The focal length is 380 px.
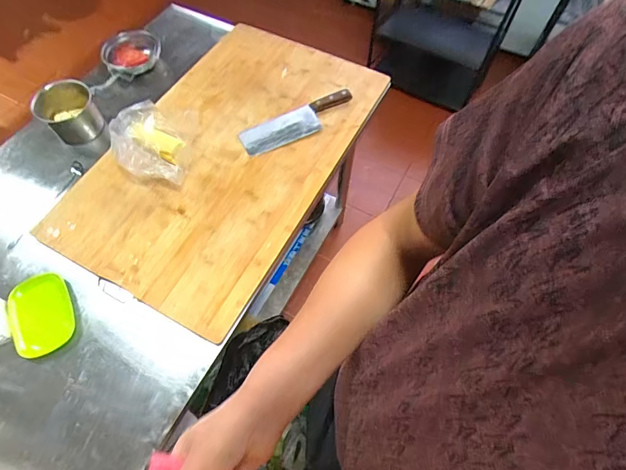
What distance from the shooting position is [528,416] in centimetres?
23.4

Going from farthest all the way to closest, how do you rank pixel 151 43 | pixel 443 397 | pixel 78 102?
pixel 151 43
pixel 78 102
pixel 443 397

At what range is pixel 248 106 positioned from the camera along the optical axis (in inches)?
41.79

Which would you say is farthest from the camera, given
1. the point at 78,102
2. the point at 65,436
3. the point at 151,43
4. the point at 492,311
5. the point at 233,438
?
the point at 151,43

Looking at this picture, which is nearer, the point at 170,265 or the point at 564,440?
the point at 564,440

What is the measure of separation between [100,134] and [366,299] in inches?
38.12

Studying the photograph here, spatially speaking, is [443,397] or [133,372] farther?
[133,372]

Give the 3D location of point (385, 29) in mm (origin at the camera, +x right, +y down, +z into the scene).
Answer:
(382, -1083, 2025)

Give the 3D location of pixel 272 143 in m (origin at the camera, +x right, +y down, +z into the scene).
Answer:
(-0.105, -0.235, 0.983)

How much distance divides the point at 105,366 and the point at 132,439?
5.90 inches

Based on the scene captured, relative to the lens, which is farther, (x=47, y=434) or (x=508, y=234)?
(x=47, y=434)

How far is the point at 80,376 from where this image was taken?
73.1cm

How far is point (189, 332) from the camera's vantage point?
0.769 meters

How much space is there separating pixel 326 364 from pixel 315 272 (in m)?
1.243

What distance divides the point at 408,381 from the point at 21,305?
77.9cm

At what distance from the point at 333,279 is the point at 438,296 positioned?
0.477 feet

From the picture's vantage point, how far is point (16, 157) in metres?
1.002

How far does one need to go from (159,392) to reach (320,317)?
467 mm

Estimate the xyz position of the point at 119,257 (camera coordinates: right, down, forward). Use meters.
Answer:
(-0.426, 0.049, 0.844)

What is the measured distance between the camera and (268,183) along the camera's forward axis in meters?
0.936

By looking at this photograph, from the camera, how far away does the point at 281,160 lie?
965mm

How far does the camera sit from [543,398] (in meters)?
0.226

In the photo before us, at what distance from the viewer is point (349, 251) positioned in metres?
0.442
